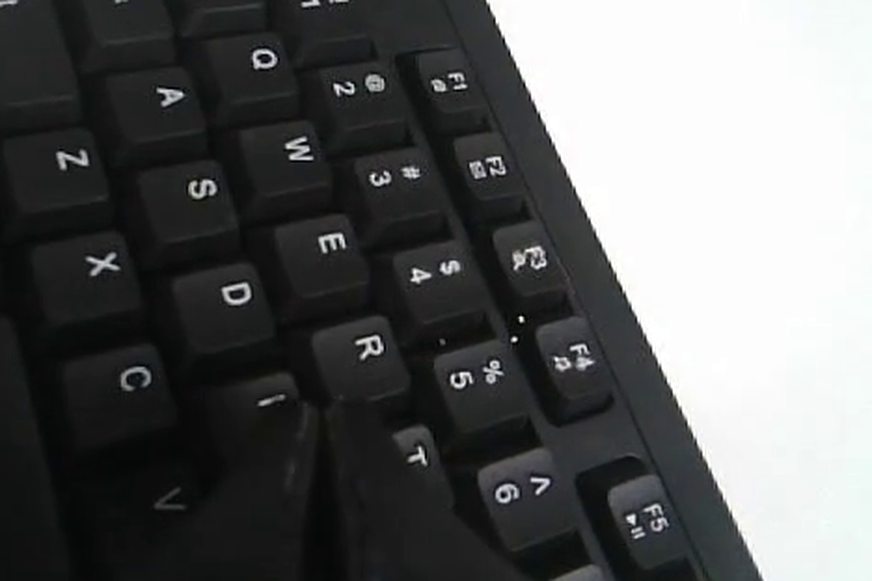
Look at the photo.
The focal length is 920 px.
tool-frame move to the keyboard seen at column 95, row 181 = Left: 3 centimeters / up: 3 centimeters / forward: 4 centimeters.
